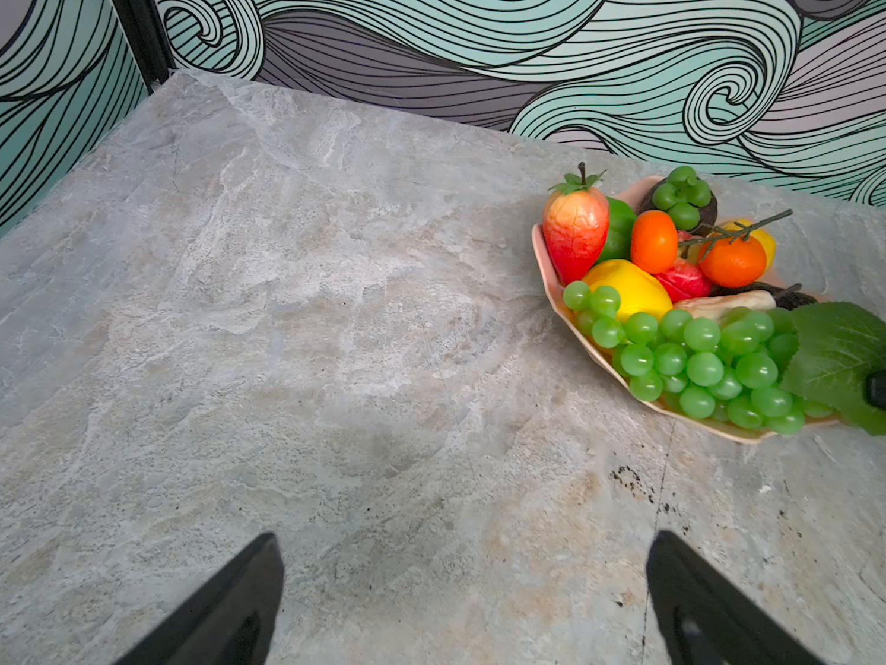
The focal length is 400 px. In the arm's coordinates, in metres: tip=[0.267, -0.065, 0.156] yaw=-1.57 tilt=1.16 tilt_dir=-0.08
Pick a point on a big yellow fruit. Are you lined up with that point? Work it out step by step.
Big yellow fruit: pixel (645, 297)
Going straight down, the gripper lands at: (409, 618)
Gap right in the picture: about 0.143 m
Gap up in the picture: about 0.163 m
Picture right, in the arm's axes = (cos(yaw), sin(yaw)) = (cos(-1.57), sin(-1.57)) = (0.001, -1.000)
Picture up, in the arm's axes = (-sin(yaw), cos(yaw)) = (1.000, 0.001)
Move = gap right * picture right + gap up * picture up = 0.143 * (0.001, -1.000) + 0.163 * (1.000, 0.001) = (0.163, -0.143) m
New position = tip + move = (0.267, -0.065) + (0.163, -0.143) = (0.430, -0.208) m
Length of the move = sqrt(0.163^2 + (-0.143)^2) = 0.217 m
Lined up (within 0.02 m)? 0.217 >= 0.02, so no
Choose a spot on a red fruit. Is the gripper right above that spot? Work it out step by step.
Red fruit: pixel (684, 280)
Going straight down, the gripper lands at: (409, 618)
Gap right in the picture: about 0.194 m
Gap up in the picture: about 0.197 m
Picture right, in the arm's axes = (cos(yaw), sin(yaw)) = (cos(-1.57), sin(-1.57)) = (0.001, -1.000)
Picture up, in the arm's axes = (-sin(yaw), cos(yaw)) = (1.000, 0.001)
Move = gap right * picture right + gap up * picture up = 0.194 * (0.001, -1.000) + 0.197 * (1.000, 0.001) = (0.197, -0.194) m
New position = tip + move = (0.267, -0.065) + (0.197, -0.194) = (0.464, -0.259) m
Length of the move = sqrt(0.197^2 + (-0.194)^2) = 0.276 m
Lined up (within 0.02 m)? 0.276 >= 0.02, so no
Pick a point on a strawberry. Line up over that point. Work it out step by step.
Strawberry: pixel (577, 215)
Going straight down, the gripper lands at: (409, 618)
Gap right in the picture: about 0.096 m
Gap up in the picture: about 0.214 m
Picture right, in the arm's axes = (cos(yaw), sin(yaw)) = (cos(-1.57), sin(-1.57)) = (0.001, -1.000)
Picture up, in the arm's axes = (-sin(yaw), cos(yaw)) = (1.000, 0.001)
Move = gap right * picture right + gap up * picture up = 0.096 * (0.001, -1.000) + 0.214 * (1.000, 0.001) = (0.214, -0.096) m
New position = tip + move = (0.267, -0.065) + (0.214, -0.096) = (0.481, -0.161) m
Length of the move = sqrt(0.214^2 + (-0.096)^2) = 0.235 m
Lined up before the move (within 0.02 m)? 0.235 >= 0.02, so no
